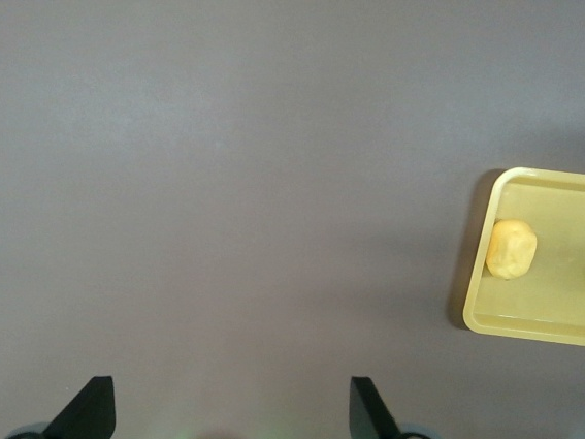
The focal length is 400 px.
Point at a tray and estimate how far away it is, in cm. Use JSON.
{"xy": [528, 322], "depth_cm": 64.0}
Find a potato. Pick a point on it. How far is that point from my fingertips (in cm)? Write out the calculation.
Where the fingertips would meet: at (232, 403), depth ≈ 16.4 cm
Potato: at (511, 249), depth ≈ 58.3 cm
Ahead = object depth − fingertip depth = 58.3 − 16.4 = 41.9 cm
Right of the fingertips ≈ 38.2 cm
Down from the fingertips ≈ -6.6 cm
Straight-line distance = √(ahead² + right² + down²) = √(41.9² + 38.2² + (-6.6)²) = 57.1 cm
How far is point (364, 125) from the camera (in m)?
0.598
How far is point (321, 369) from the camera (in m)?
0.675
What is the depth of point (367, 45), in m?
0.577
